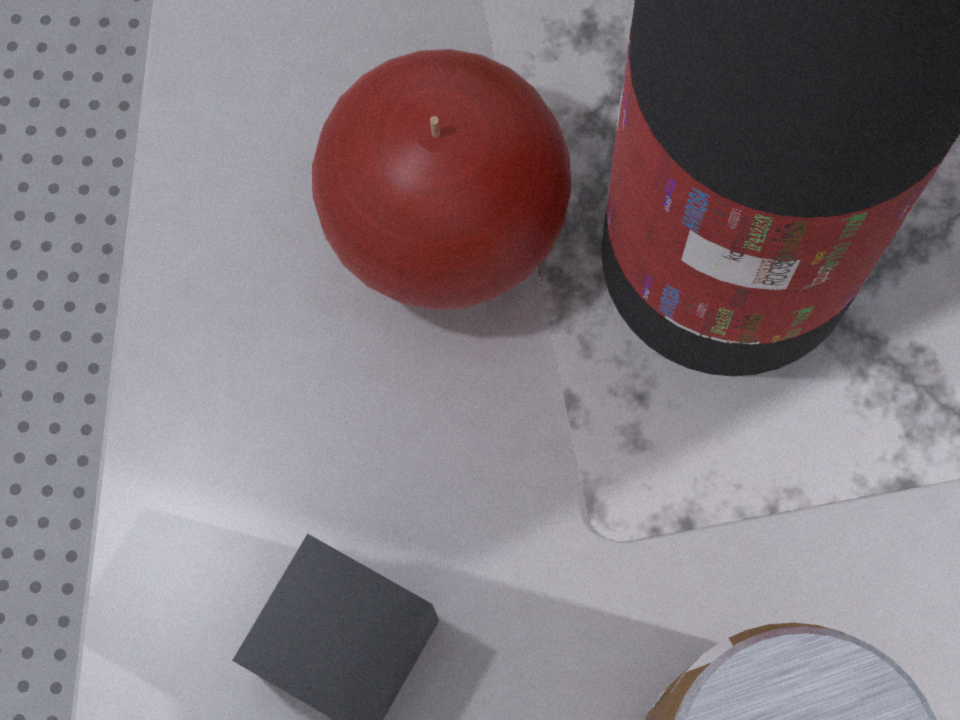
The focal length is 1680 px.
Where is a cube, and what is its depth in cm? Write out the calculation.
Pixel: (337, 634)
Opposite edges: (269, 597), (407, 676)
Span in the image = sqrt((407 - 269)^2 + (676 - 597)^2) = 159 px
Physical span: about 5.1 cm
Distance = focal length * physical span / span in the image = 1680 * 5.1 / 159 = 53.9 cm
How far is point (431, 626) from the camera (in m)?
0.535
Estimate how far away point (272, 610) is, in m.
0.507
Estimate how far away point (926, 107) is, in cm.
35.7
